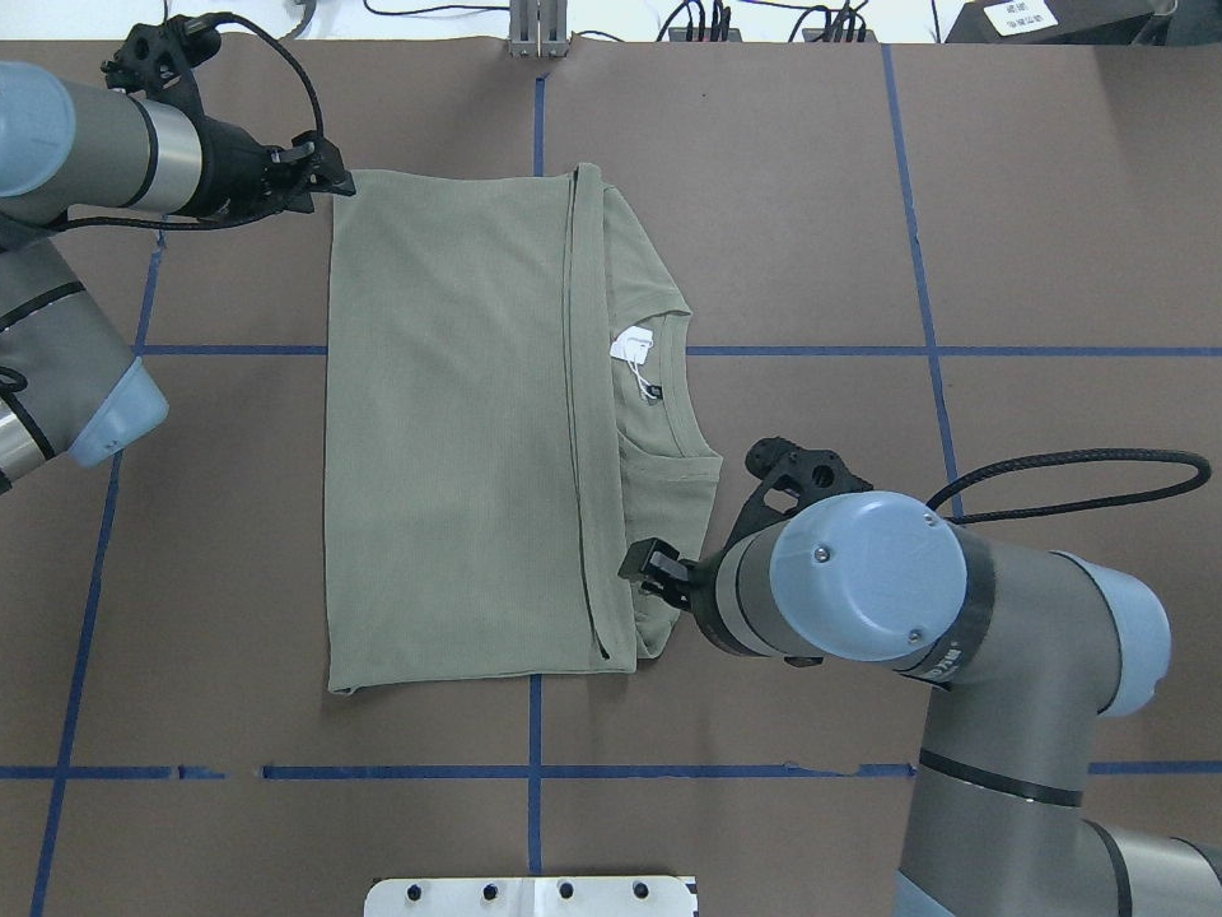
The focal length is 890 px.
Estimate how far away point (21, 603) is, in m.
0.800
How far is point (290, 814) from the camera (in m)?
0.741
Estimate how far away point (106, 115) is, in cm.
55.4
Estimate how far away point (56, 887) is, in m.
0.718
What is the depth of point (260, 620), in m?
0.798
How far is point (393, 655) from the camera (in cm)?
76.9
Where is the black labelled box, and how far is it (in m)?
(1006, 22), 1.100 m
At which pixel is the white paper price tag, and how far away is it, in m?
(633, 345), 0.897 m
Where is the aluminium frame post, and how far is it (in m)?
(537, 28), 0.991 m
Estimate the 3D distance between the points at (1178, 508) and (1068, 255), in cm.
28.4
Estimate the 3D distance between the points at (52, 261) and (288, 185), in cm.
18.5
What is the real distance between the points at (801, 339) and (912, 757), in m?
0.406
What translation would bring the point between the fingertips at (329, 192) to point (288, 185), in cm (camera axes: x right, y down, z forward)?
-0.6, 2.4, -10.2
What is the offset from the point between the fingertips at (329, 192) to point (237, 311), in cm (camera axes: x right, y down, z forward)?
-11.9, 9.1, 9.8
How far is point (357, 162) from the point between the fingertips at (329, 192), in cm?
19.3
